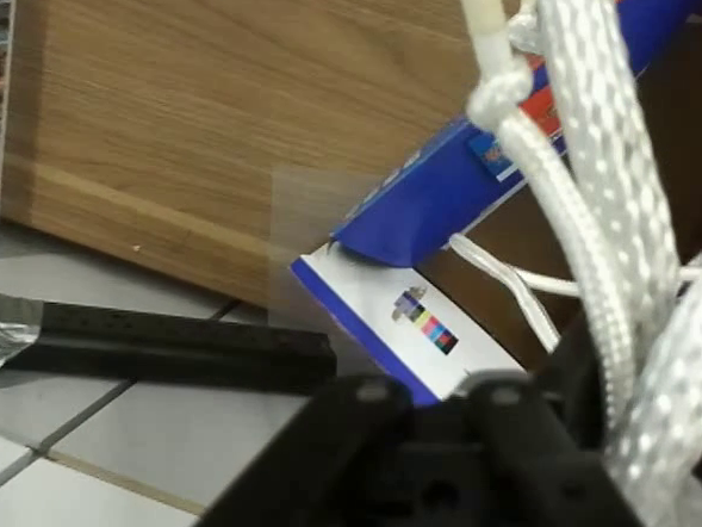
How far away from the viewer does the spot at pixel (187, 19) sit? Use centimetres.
68.8 cm.
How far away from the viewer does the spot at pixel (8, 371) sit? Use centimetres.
59.5 cm.
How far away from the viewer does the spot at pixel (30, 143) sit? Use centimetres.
74.7 cm.
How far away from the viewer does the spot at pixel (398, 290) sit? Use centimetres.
49.7 cm.
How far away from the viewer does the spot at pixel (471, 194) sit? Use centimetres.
48.0 cm.
